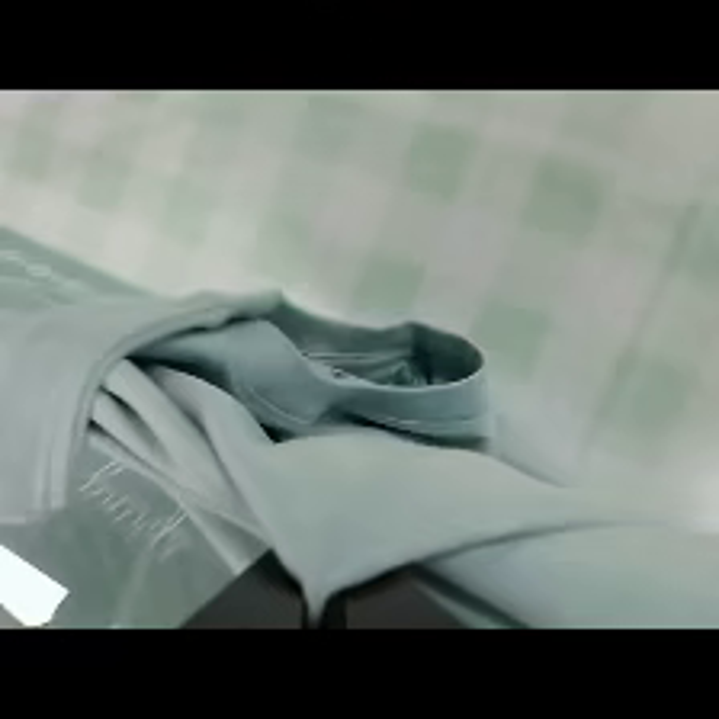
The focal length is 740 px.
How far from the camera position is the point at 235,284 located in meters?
0.466

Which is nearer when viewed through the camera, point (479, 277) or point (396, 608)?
point (396, 608)

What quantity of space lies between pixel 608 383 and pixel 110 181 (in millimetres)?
351

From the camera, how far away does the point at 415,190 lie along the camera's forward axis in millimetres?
428

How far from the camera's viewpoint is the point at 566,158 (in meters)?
0.396

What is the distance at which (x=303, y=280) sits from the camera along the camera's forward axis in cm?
45.1

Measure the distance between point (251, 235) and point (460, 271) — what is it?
0.447 ft

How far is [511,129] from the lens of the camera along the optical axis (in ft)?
1.342

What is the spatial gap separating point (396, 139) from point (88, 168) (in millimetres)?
223

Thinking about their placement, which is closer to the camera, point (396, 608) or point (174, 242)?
point (396, 608)

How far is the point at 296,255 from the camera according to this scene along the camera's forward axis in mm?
455

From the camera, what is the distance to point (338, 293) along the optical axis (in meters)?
0.442

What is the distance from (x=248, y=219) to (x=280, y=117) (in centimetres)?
6.8

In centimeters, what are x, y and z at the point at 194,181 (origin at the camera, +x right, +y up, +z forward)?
(-7.8, 14.5, 48.7)

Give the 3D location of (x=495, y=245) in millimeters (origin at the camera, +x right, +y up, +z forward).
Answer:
(102, 86, 408)

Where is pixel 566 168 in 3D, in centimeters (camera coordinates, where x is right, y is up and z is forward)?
(13.7, 12.4, 39.6)

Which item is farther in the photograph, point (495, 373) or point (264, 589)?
point (495, 373)

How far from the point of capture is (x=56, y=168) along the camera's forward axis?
0.527m

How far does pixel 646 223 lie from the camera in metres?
0.380

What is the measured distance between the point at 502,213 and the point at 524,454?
5.25 inches

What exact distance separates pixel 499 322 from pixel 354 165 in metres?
0.132
